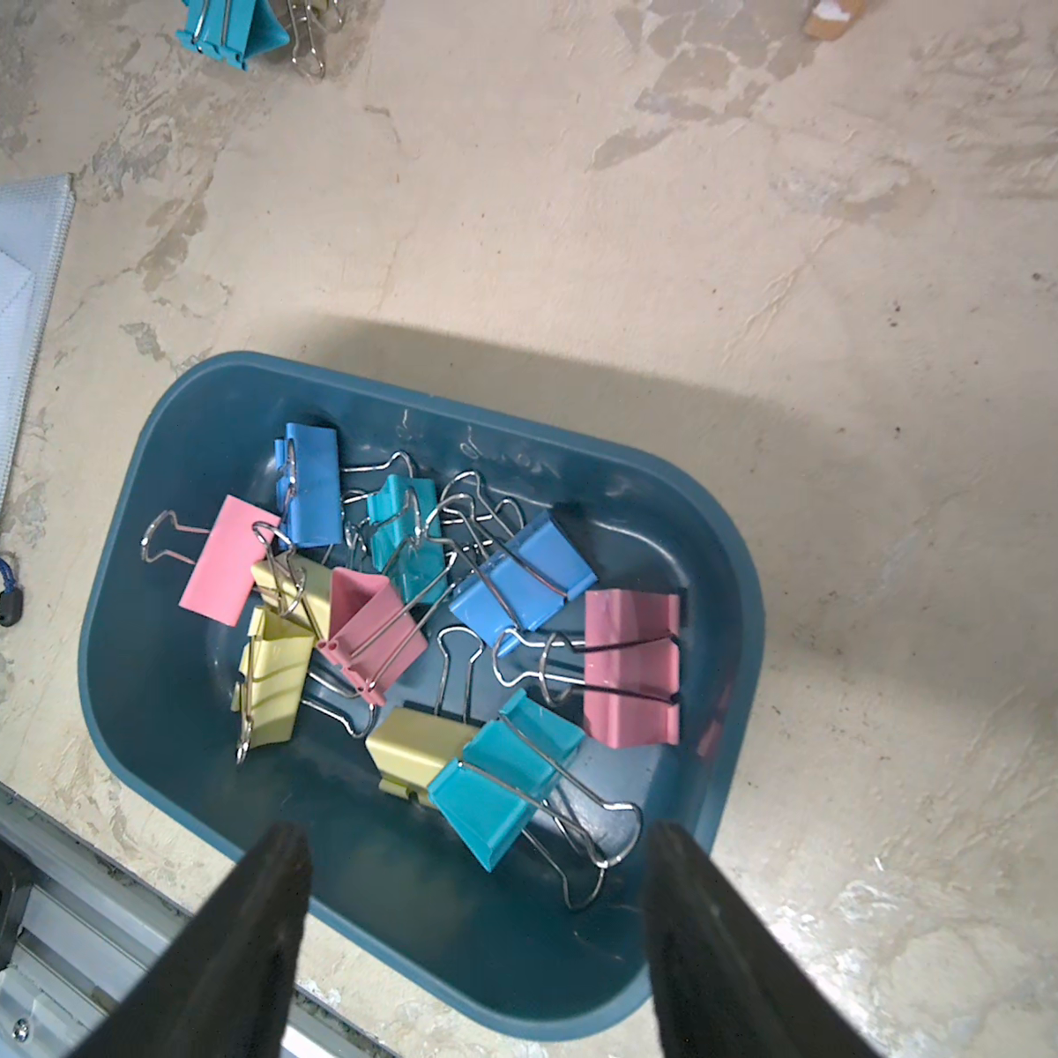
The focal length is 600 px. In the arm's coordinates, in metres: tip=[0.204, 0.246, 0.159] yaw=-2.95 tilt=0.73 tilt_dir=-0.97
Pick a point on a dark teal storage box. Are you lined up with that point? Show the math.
Dark teal storage box: pixel (746, 596)
Going straight down, the gripper lands at: (597, 745)
Offset right in the picture: about 0.050 m
Offset up in the picture: about 0.045 m
Picture right, in the arm's axes = (cos(yaw), sin(yaw)) = (cos(-2.95), sin(-2.95)) = (-0.982, -0.190)
Picture up, in the arm's axes = (-sin(yaw), cos(yaw)) = (0.190, -0.982)
Move = offset right * picture right + offset up * picture up = 0.050 * (-0.982, -0.190) + 0.045 * (0.190, -0.982) = (-0.041, -0.054) m
Goal = tip + move = (0.204, 0.246) + (-0.041, -0.054) = (0.163, 0.192) m
Distance to move = sqrt((-0.041)^2 + (-0.054)^2) = 0.068 m
Lined up (within 0.02 m)? 0.068 >= 0.02, so no
